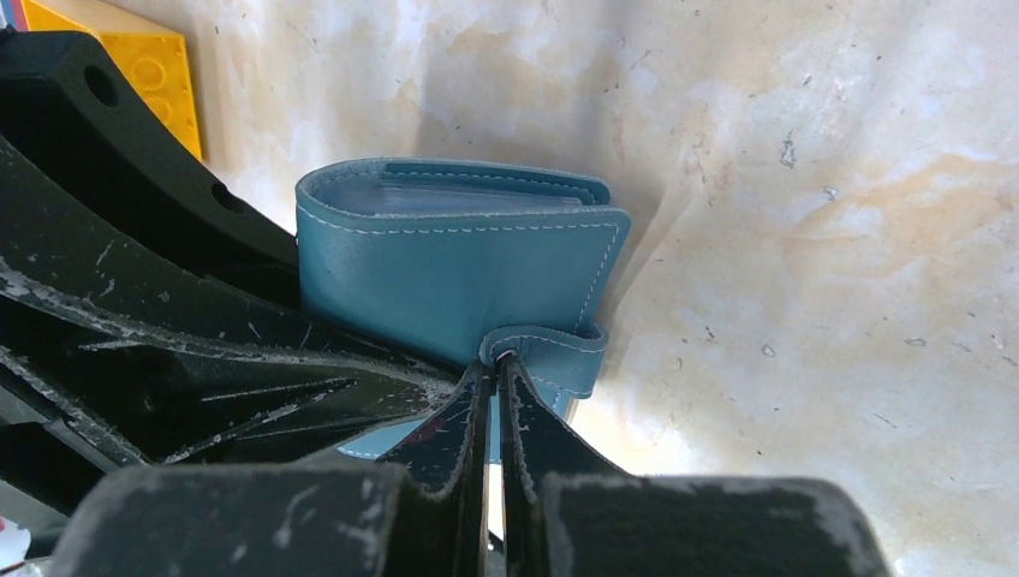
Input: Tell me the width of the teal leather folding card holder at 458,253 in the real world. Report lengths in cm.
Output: 5 cm.
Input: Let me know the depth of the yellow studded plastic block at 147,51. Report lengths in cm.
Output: 22 cm.
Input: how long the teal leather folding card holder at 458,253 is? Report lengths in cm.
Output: 8 cm.
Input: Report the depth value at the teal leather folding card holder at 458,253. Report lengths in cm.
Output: 12 cm.
